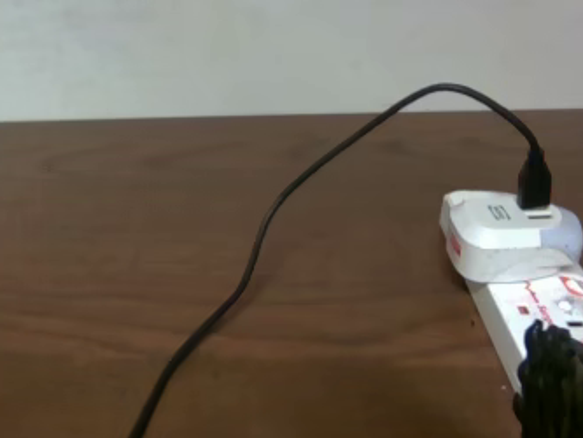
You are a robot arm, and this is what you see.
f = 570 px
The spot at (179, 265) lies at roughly 0.397m from the camera.
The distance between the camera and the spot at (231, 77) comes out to 0.594m.
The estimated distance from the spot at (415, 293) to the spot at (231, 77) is 0.326m.
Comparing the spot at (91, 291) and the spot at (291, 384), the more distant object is the spot at (91, 291).
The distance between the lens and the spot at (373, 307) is 0.363m.
